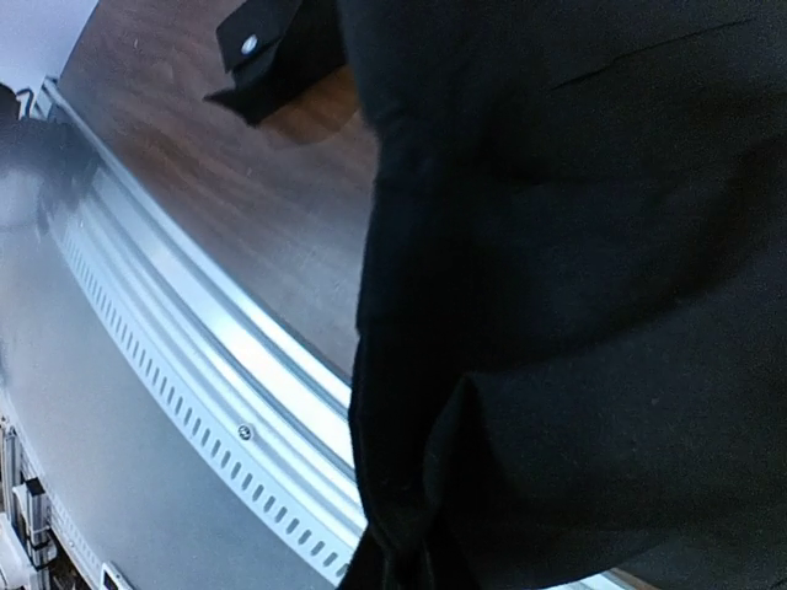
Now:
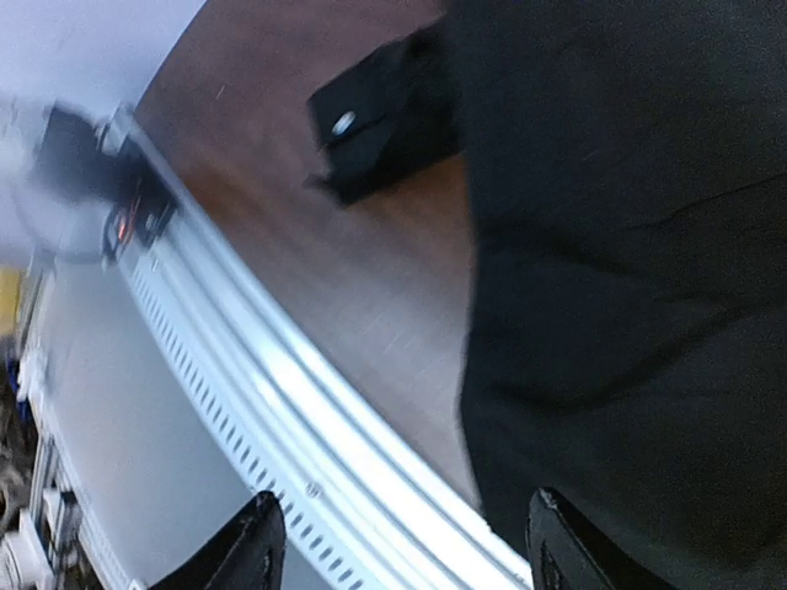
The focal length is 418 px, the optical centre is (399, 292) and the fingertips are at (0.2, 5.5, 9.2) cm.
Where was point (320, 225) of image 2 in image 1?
[233, 149]
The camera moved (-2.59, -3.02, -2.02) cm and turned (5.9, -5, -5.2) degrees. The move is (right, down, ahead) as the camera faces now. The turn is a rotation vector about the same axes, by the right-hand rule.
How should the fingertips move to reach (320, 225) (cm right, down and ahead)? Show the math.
Same point in image 1: (233, 149)
Lens distortion: too large to triangulate
Depth ≈ 29.2 cm
Right of the camera ≈ -5.7 cm
Down from the camera ≈ -4.8 cm
Offset = (right, down, depth) - fingertips = (-5.7, -4.8, 29.2) - (0.2, 5.5, 9.2) = (-5.9, -10.3, 20.0) cm
Between the fingers? no
